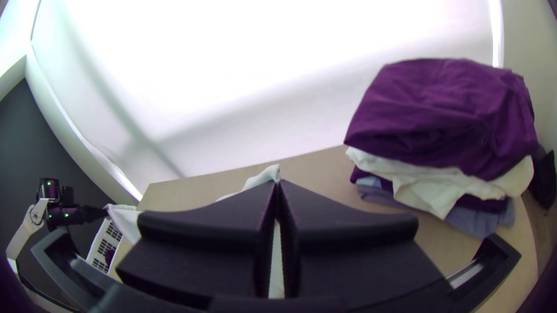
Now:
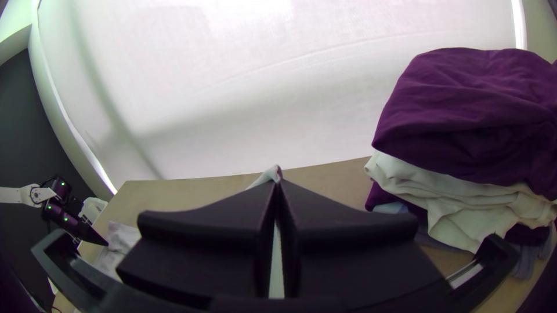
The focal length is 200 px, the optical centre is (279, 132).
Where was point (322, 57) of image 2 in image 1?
[310, 66]
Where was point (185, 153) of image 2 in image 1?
[204, 151]
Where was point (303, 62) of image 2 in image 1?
[295, 71]
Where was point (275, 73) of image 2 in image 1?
[274, 82]
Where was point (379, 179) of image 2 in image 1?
[355, 161]
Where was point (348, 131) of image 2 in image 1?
[337, 121]
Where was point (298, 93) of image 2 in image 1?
[294, 95]
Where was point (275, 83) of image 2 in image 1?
[274, 90]
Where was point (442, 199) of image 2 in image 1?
[401, 174]
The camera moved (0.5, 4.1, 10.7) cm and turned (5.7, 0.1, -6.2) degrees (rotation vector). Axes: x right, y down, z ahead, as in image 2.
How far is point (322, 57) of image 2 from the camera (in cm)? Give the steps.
In image 1: (310, 66)
Lens distortion: too large to triangulate
Depth ≈ 35.0 cm
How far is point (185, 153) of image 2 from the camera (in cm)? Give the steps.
In image 1: (204, 151)
Lens distortion: too large to triangulate
Depth ≈ 55.8 cm
